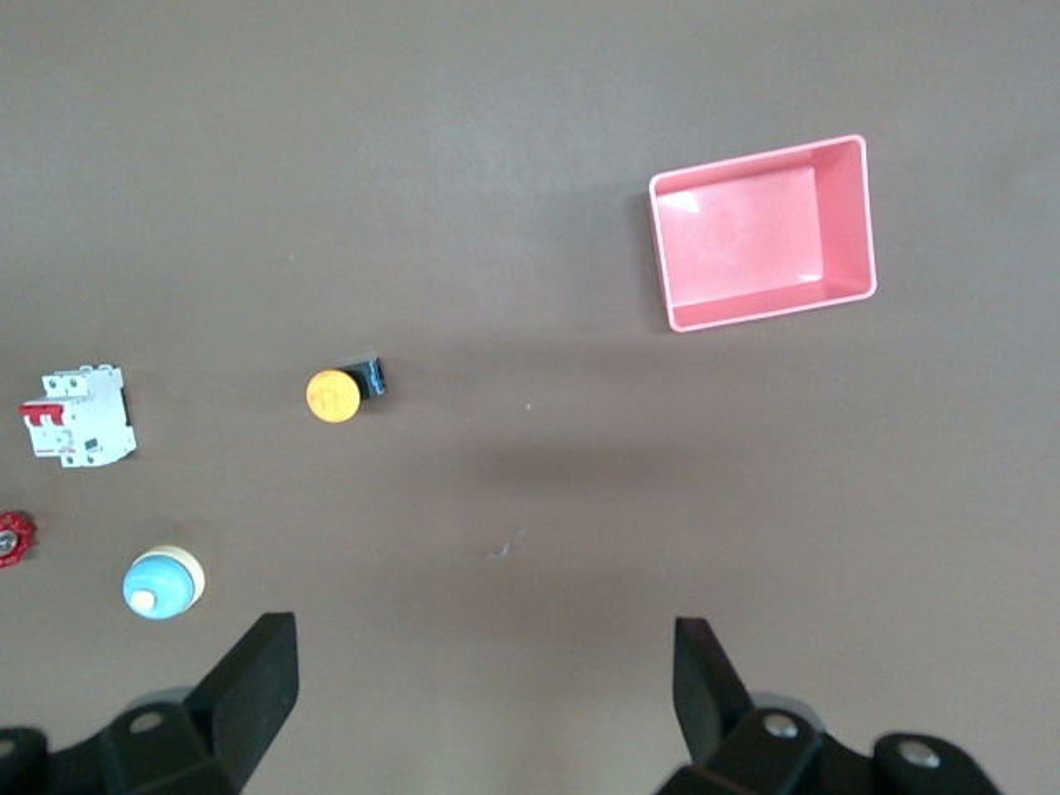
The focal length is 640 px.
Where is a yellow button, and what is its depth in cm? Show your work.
Pixel: (333, 396)
Edge pixels: (307, 395), (360, 395)
Size in the image = 360 − 307 = 53 px
Actual size ≈ 3.9 cm
Distance from the camera = focal length × actual size / size in the image = 640 × 3.9 / 53 = 47.1 cm
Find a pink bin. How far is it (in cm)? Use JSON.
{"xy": [764, 236], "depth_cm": 50.2}
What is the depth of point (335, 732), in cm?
62.6
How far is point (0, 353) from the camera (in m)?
0.55
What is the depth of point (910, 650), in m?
0.58
